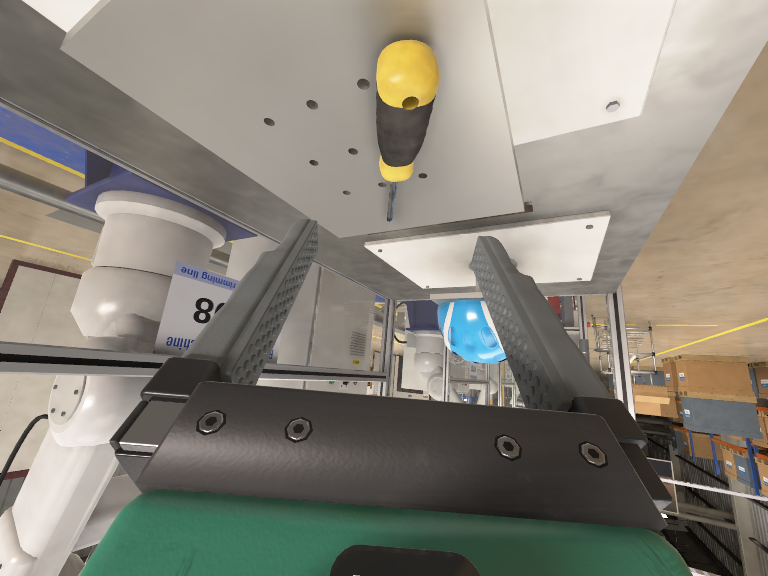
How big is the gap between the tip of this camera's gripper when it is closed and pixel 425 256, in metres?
0.659

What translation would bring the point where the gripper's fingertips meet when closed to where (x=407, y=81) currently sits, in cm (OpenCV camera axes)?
(0.5, -7.7, -1.0)

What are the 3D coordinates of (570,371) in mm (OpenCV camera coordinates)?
(50, 23, 87)

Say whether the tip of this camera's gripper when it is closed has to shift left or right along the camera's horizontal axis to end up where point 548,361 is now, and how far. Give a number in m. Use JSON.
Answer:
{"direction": "right", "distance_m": 0.040}

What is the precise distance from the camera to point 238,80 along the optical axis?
0.655 feet

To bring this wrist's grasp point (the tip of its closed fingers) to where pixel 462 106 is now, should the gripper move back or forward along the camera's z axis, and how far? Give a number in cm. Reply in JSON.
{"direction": "forward", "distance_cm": 3.8}

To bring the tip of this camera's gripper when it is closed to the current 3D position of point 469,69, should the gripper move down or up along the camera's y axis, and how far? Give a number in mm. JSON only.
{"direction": "up", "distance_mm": 99}

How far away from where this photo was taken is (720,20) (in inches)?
10.48

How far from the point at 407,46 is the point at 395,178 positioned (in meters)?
0.094

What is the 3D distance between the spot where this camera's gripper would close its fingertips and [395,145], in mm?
74

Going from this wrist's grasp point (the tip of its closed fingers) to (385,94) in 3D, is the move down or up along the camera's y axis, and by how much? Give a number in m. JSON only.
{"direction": "up", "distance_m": 0.076}

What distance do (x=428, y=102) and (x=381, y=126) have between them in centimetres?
3.3

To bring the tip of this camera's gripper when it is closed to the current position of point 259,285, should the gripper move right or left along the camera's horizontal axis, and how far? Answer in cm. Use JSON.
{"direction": "left", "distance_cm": 4.8}

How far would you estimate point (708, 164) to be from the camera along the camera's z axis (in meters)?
1.507

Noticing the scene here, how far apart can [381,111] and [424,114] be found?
2.4 centimetres

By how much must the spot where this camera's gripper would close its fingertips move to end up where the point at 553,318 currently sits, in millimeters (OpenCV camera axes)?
(50, 34, -59)

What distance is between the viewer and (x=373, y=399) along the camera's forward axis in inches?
2.46

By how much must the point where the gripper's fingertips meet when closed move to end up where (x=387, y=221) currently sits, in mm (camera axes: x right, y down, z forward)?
(-2, -53, 204)

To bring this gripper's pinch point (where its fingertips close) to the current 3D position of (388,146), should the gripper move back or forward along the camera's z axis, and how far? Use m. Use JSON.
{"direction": "forward", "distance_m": 0.037}

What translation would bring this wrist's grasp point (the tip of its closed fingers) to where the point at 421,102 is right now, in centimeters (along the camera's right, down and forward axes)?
(1.3, -7.3, 0.1)
